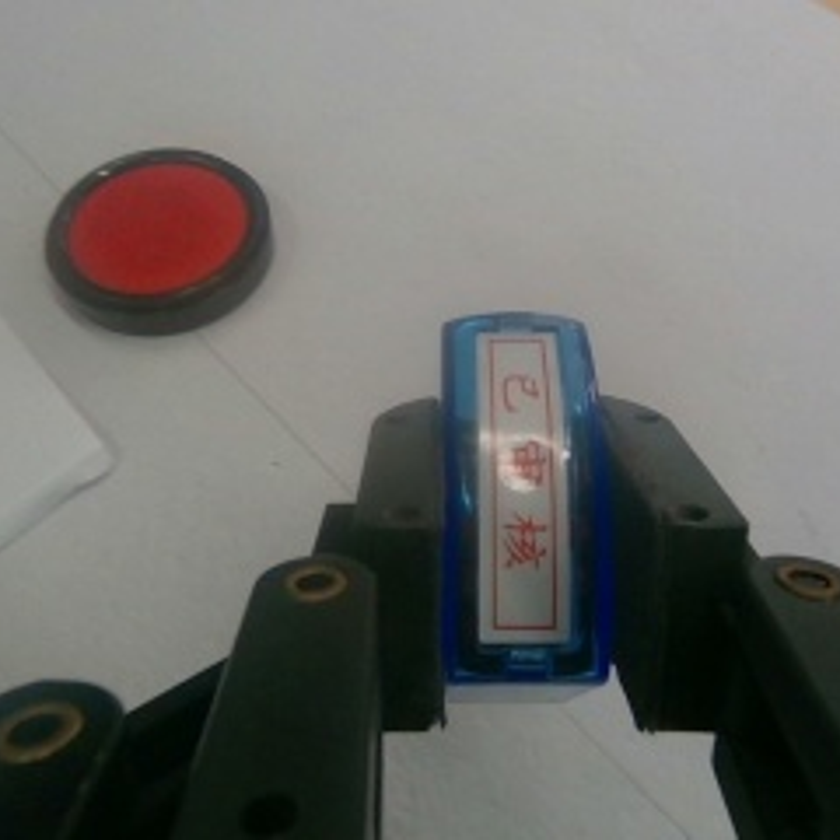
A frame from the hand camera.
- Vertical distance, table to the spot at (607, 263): 0 mm.
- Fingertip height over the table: 91 mm.
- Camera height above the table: 191 mm.
